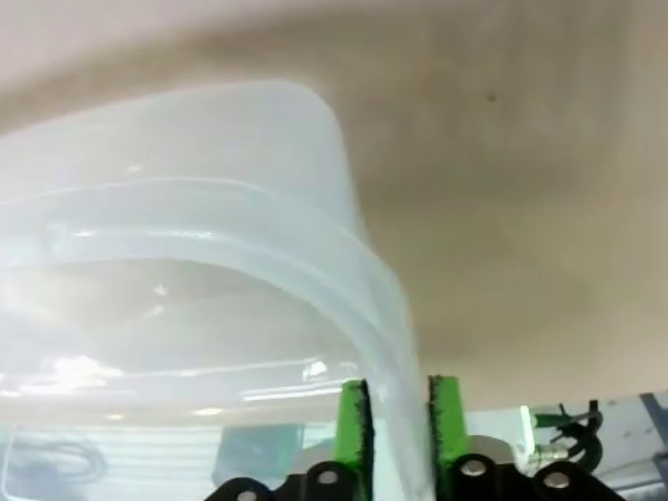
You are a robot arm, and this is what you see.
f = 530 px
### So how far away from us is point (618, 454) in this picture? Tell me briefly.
I'd estimate 2083 mm.

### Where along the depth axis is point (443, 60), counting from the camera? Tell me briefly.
The depth is 152 mm.

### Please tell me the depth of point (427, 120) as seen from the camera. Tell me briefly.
It's about 165 mm away.

